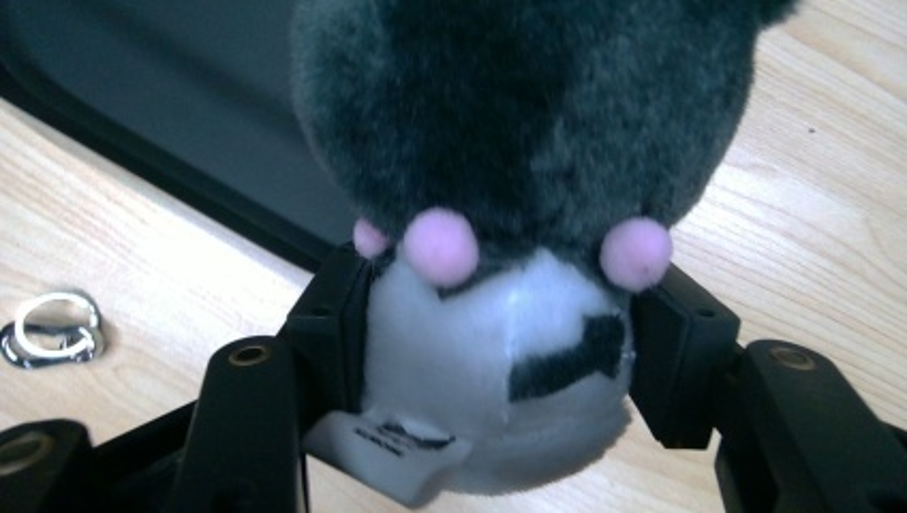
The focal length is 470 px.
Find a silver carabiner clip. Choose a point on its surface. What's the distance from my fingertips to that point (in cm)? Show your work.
Where the fingertips would meet: at (489, 283), depth ~ 11.2 cm
Silver carabiner clip: at (78, 336), depth ~ 21.2 cm
Forward = object depth - fingertip depth = 21.2 - 11.2 = 10.0 cm
Right of the fingertips ~ -18.1 cm
Down from the fingertips ~ 3.1 cm
Total distance = sqrt(forward**2 + right**2 + down**2) = sqrt(10.0**2 + (-18.1)**2 + 3.1**2) = 20.9 cm
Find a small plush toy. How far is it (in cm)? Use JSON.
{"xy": [514, 242], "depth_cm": 7.2}
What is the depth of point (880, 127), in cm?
20.2
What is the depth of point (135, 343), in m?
0.217
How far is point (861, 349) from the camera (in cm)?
20.3
